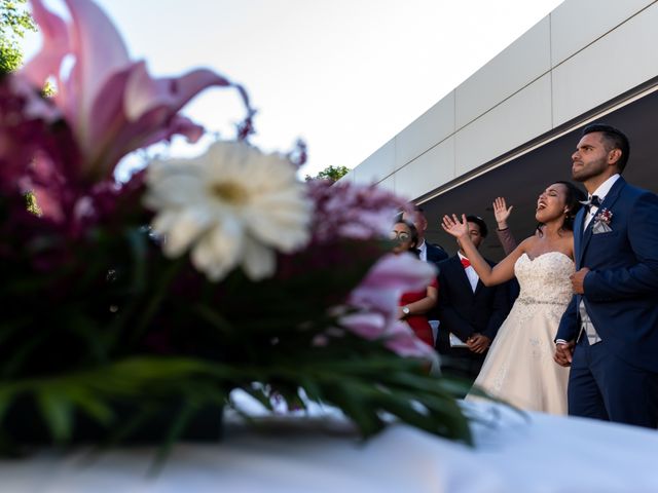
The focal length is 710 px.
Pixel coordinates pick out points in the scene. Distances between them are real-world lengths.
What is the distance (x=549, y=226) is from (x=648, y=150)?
6296 mm

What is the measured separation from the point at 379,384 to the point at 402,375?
25 mm

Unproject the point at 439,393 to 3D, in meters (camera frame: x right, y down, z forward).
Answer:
(0.11, 0.15, 0.72)

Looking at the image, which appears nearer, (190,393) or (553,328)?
(190,393)

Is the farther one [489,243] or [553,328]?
[489,243]

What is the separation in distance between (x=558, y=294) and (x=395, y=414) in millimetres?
4894

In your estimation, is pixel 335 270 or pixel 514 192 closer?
pixel 335 270

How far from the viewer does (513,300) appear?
637cm

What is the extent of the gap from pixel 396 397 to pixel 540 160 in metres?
11.8

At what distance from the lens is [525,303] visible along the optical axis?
18.1ft

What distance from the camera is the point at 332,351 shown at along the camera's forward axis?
28.4 inches

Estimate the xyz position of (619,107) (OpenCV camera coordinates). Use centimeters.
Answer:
(373, -179, 910)

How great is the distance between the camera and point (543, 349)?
5.28 metres

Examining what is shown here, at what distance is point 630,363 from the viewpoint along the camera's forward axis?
3.48m

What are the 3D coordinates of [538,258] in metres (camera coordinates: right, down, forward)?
(1.56, 0.09, 5.30)

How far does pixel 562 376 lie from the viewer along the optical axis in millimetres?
5238

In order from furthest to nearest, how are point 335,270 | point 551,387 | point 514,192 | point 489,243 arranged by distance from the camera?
point 489,243, point 514,192, point 551,387, point 335,270

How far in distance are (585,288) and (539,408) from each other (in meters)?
1.76

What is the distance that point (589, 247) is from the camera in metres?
3.86

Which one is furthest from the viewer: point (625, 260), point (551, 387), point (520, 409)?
point (551, 387)

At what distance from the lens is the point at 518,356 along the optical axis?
540 cm

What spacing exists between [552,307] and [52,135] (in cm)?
508

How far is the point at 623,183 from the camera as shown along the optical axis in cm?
381
